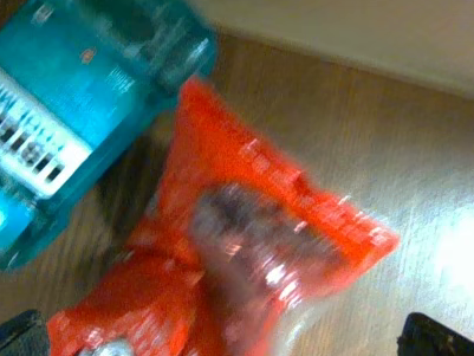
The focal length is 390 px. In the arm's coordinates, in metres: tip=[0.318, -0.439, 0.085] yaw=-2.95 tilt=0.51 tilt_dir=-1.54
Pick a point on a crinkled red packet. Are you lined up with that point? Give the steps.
Crinkled red packet: pixel (251, 245)
Going straight down, the gripper lands at: (209, 288)
Offset right in the picture ~ 0.014 m
Offset up in the picture ~ 0.019 m
Picture right, in the arm's axes = (cos(yaw), sin(yaw)) = (cos(-2.95), sin(-2.95)) = (-0.982, -0.190)
Picture up, in the arm's axes = (-sin(yaw), cos(yaw)) = (0.190, -0.982)
Move = offset right * picture right + offset up * picture up = 0.014 * (-0.982, -0.190) + 0.019 * (0.190, -0.982) = (-0.010, -0.021) m
Target = tip + move = (0.318, -0.439) + (-0.010, -0.021) = (0.308, -0.460) m
Distance to move = sqrt((-0.010)**2 + (-0.021)**2) = 0.023 m
Lined up (within 0.02 m)? 0.023 >= 0.02, so no
